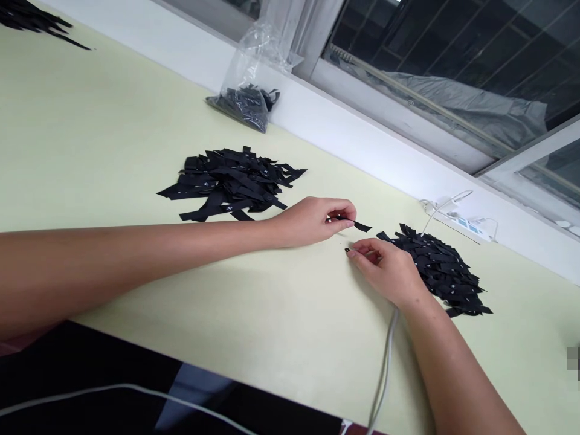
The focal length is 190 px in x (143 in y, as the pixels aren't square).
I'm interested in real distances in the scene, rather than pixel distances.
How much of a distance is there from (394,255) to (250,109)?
20.99 inches

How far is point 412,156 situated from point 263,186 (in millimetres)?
441

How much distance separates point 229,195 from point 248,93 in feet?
1.245

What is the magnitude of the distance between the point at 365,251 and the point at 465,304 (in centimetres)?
23.3

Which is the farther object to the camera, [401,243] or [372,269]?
[401,243]

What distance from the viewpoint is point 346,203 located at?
255mm

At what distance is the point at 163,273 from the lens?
0.202m

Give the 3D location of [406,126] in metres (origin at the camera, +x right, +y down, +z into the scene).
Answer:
(0.352, -0.370, 0.527)

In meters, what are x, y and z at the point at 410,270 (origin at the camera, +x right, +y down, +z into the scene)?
(0.159, 0.094, 0.231)

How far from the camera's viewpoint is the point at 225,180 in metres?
0.331

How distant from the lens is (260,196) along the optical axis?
336 mm

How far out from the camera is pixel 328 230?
24.9 cm

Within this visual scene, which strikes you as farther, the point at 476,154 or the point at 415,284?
the point at 476,154

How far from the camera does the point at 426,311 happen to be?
0.651 feet

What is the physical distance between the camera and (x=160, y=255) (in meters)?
0.191

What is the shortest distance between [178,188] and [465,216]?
0.748 metres

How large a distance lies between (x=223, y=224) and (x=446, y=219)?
0.589 metres

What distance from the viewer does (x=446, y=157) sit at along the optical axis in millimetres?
530

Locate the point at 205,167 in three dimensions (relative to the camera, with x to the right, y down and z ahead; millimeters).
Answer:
(-135, -110, 349)

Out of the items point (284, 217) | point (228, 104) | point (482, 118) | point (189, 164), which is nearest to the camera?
point (284, 217)

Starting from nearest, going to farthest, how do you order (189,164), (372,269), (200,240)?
(200,240)
(372,269)
(189,164)

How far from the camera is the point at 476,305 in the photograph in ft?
1.009

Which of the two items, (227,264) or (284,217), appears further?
(227,264)
